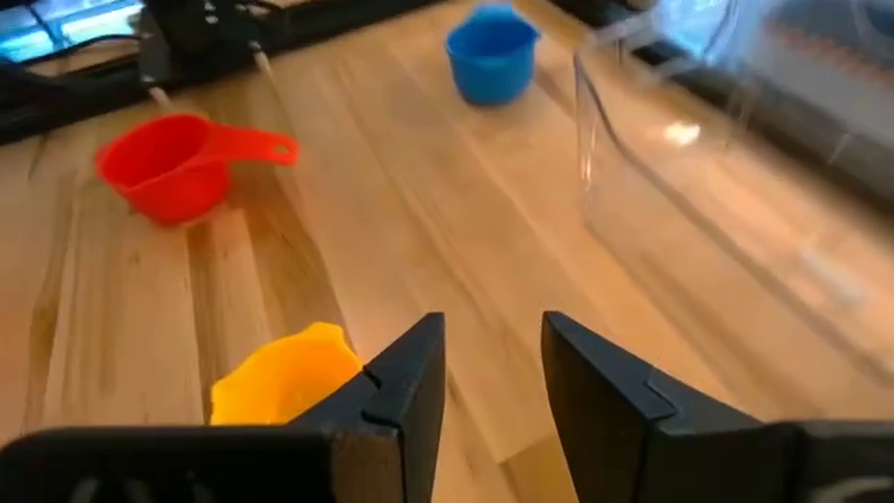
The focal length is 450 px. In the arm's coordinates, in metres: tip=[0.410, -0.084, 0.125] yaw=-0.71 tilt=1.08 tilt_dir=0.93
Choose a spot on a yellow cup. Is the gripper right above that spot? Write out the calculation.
Yellow cup: at (280, 376)
Going straight down, the gripper lands at: (517, 478)
Error right in the image ≈ -0.110 m
Error up in the image ≈ 0.041 m
Image right, in the arm's axes = (cos(yaw), sin(yaw)) = (cos(-0.71), sin(-0.71)) = (0.758, -0.652)
Image up, in the arm's axes = (-sin(yaw), cos(yaw)) = (0.652, 0.758)
Move = error right × image right + error up × image up = -0.110 × (0.758, -0.652) + 0.041 × (0.652, 0.758) = (-0.057, 0.103) m
New position = tip + move = (0.410, -0.084) + (-0.057, 0.103) = (0.353, 0.019) m
Length of the move = √((-0.057)² + 0.103²) = 0.118 m
Lined up (within 0.02 m)? 0.118 ≥ 0.02, so no
